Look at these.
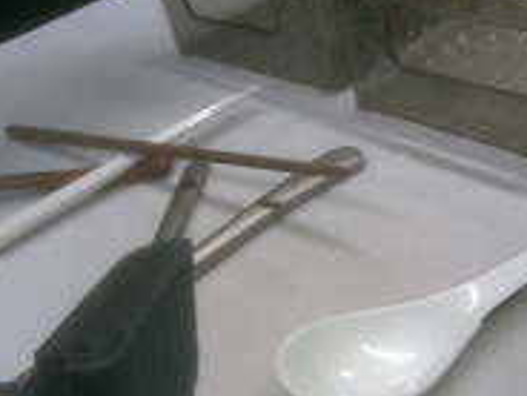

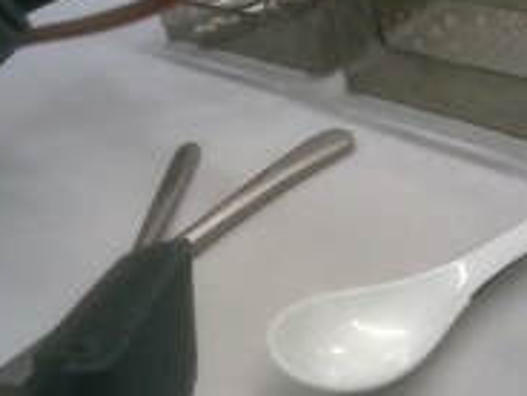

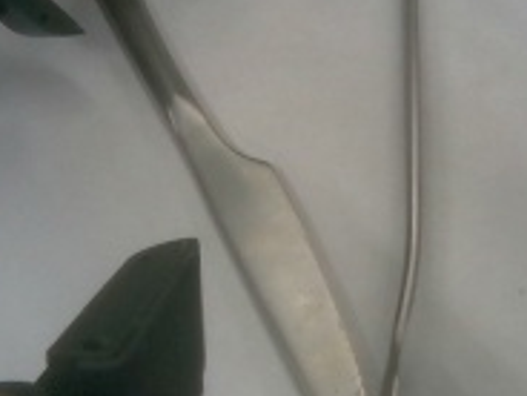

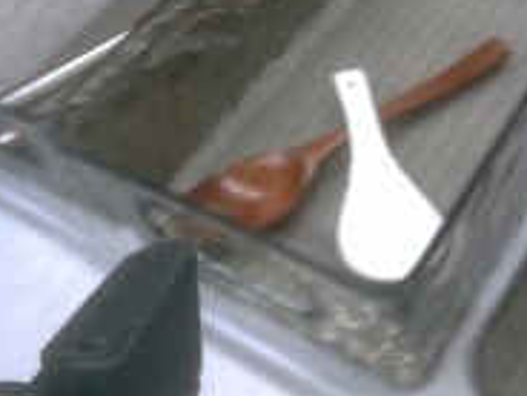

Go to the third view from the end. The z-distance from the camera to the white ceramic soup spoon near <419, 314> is 0.198 metres.
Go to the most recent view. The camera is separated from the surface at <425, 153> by 0.288 metres.
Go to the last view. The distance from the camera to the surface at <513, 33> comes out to 0.321 metres.
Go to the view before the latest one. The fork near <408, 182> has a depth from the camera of 0.173 metres.
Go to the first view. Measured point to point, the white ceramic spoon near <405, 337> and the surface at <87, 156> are 0.230 metres apart.
